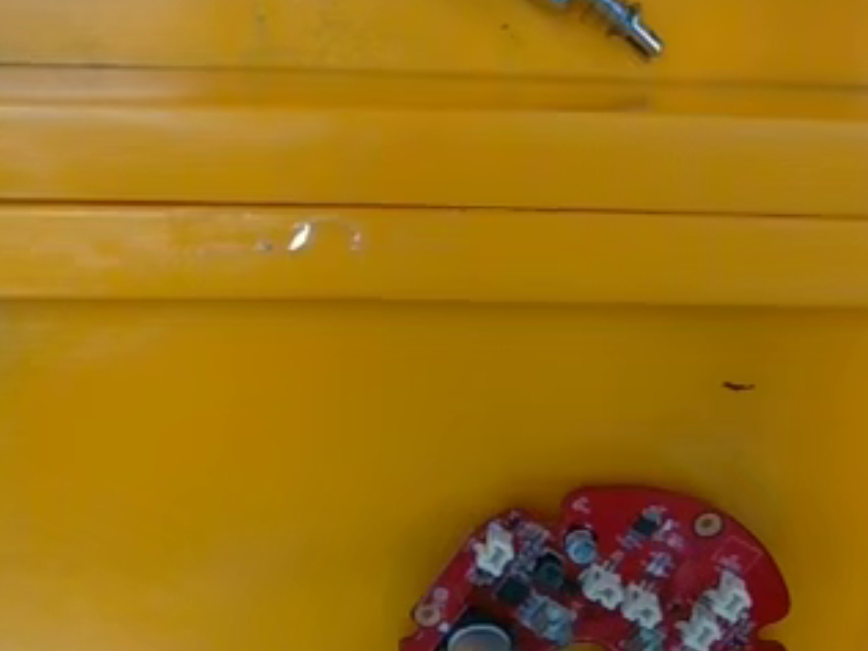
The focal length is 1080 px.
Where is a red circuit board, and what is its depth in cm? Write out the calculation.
Position in the image: (679, 553)
Edge pixels: (407, 634), (762, 634)
Span in pixels = 762 − 407 = 355 px
True span ≈ 8.7 cm
Depth = focal length × true span ÷ span in pixels = 1080 × 8.7 ÷ 355 = 26.5 cm
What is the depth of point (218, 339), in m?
0.245
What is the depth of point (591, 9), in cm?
22.5
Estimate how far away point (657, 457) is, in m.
0.261
